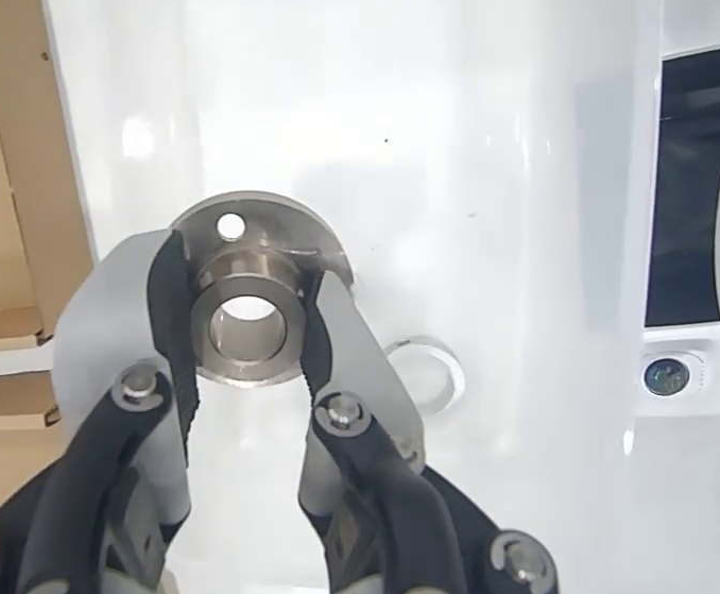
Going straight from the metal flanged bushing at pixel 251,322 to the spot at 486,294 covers 19.3 cm.
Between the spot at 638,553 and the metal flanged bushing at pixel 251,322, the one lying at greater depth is the spot at 638,553.
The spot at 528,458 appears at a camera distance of 32.0 cm.
